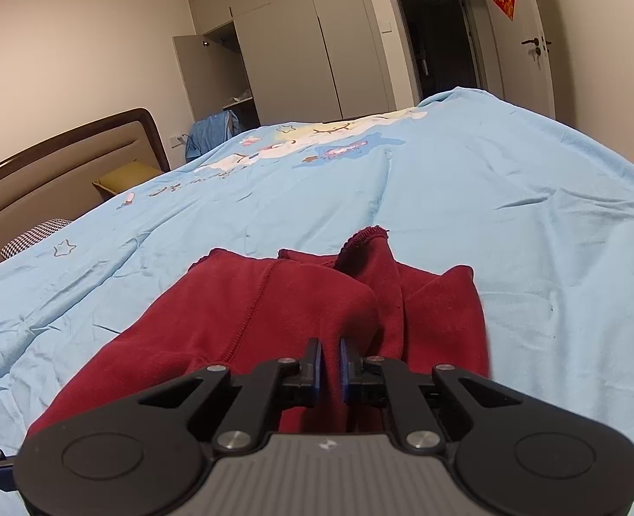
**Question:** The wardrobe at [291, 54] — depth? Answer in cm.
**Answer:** 247.5 cm or so.

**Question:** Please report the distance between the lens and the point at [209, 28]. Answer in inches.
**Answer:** Estimated at 99.8 in.

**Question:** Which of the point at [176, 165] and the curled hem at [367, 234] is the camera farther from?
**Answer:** The point at [176, 165].

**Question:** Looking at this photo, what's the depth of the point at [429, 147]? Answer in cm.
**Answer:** 56.8 cm or so.

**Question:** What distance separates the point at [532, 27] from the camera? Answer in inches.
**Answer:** Roughly 49.9 in from the viewpoint.

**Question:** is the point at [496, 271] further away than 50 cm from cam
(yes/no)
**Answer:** no

